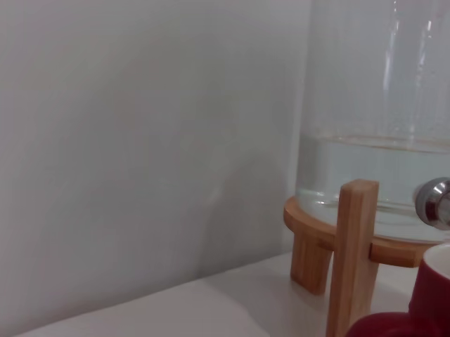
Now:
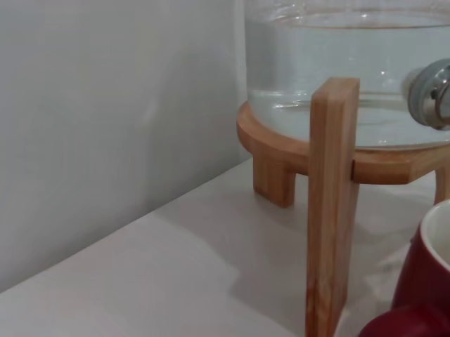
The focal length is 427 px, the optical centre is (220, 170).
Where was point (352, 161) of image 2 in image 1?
[370, 243]
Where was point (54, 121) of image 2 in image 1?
[147, 188]
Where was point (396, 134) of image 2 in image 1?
[406, 229]
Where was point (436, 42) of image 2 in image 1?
[437, 165]
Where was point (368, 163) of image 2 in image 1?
[382, 247]
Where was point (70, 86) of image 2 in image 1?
[164, 164]
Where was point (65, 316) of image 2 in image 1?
out of view
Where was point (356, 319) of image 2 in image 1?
out of view
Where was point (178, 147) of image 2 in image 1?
[231, 229]
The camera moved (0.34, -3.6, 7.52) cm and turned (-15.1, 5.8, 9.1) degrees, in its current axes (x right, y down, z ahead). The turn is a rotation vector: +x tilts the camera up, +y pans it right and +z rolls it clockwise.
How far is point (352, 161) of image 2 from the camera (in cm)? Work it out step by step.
In image 1: (370, 243)
Lens distortion: small
Without the rotation = (370, 243) rotated by (15.1, -5.8, -9.1) degrees = (323, 109)
Shift in y = 109 - 161 = -52 px
Pixels from centre = 109 - 170 = -61 px
Depth = (focal length * move down - pixels from centre * move ahead) / shift = (427 * (-3.6) - (-61) * 7.52) / (-52) = (-1537.2 - (-458.72)) / (-52) = -1078.48 / (-52) = 20.7 cm
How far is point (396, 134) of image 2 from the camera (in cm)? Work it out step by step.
In image 1: (406, 229)
Lens distortion: small
Without the rotation = (406, 229) rotated by (15.1, -5.8, -9.1) degrees = (356, 90)
Shift in y = 90 - 134 = -44 px
Pixels from centre = 90 - 170 = -80 px
Depth = (focal length * move down - pixels from centre * move ahead) / shift = (427 * (-3.6) - (-80) * 7.52) / (-44) = (-1537.2 - (-601.6)) / (-44) = -935.6 / (-44) = 21.3 cm
